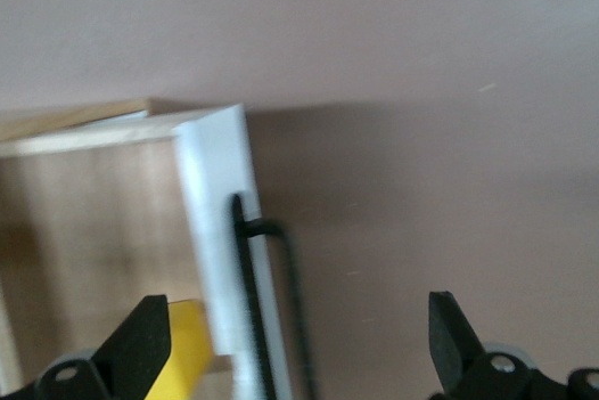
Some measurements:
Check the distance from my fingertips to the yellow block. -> 21.4 cm.
